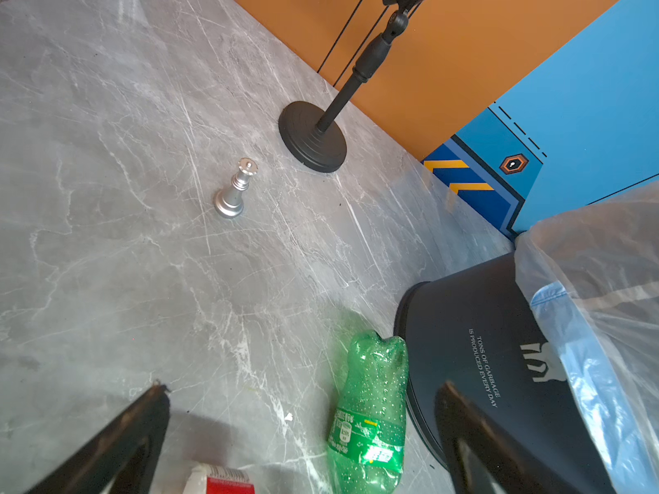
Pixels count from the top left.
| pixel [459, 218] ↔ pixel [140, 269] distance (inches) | 22.9 |
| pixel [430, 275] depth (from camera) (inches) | 18.2 |
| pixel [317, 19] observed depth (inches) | 17.8 |
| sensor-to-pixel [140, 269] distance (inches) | 8.6 |
